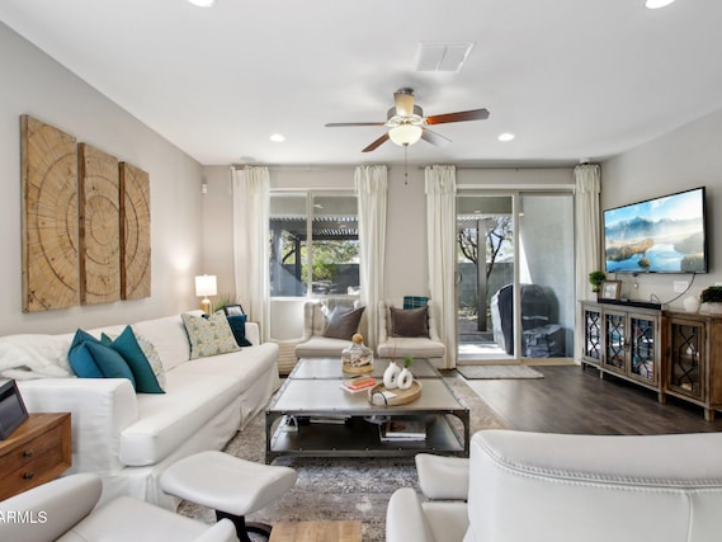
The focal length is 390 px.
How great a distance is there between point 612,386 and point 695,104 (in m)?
2.75

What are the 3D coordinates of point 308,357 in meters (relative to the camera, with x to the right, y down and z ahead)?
(-0.56, 0.92, 4.16)

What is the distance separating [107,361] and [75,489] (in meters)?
1.11

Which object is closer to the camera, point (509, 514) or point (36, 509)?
point (509, 514)

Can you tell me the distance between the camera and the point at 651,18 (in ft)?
6.93

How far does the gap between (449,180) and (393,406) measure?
341 cm

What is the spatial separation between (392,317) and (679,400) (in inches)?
112

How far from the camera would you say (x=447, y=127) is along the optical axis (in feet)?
12.2

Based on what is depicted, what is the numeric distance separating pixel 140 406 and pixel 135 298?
4.83ft

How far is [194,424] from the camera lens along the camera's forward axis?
2197mm

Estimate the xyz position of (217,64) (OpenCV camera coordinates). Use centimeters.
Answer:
(-94, -135, 255)

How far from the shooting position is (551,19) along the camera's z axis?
212 centimetres

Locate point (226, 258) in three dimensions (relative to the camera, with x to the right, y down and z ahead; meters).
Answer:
(-1.74, -0.16, 5.02)

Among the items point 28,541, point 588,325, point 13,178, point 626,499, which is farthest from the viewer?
point 588,325

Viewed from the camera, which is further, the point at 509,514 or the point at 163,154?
the point at 163,154

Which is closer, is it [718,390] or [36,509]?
[36,509]

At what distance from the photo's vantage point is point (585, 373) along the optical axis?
461cm

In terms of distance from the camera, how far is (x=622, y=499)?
1.62 ft

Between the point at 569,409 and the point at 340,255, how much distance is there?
10.1 ft

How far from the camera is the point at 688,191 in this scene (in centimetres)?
352

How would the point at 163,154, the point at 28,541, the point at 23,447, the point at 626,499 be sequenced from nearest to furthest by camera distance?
the point at 626,499 < the point at 28,541 < the point at 23,447 < the point at 163,154

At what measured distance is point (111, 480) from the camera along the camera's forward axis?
186 centimetres

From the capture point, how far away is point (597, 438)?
581 mm
